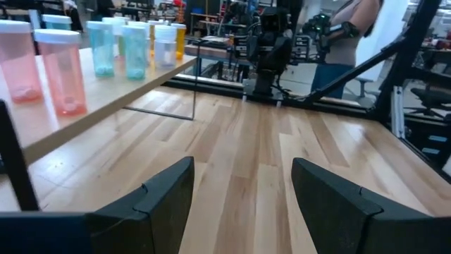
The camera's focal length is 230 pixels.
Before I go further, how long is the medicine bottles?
I'd say 2.6 inches.
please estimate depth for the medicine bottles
It's 6.8 inches away.
